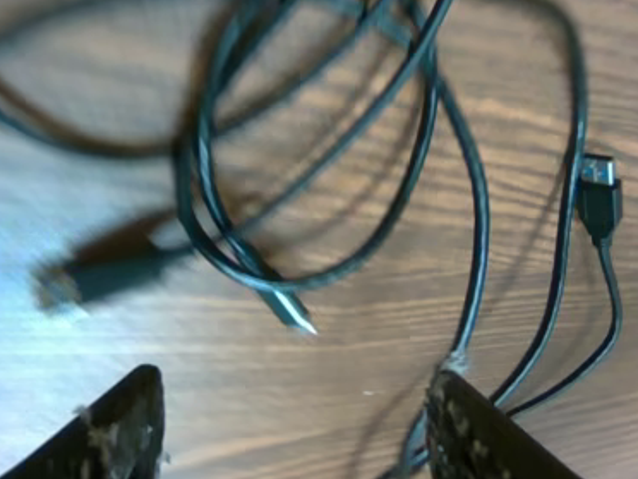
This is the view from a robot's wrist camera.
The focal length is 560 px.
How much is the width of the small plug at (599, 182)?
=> 1.8 centimetres
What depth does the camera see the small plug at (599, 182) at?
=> 23.8 centimetres
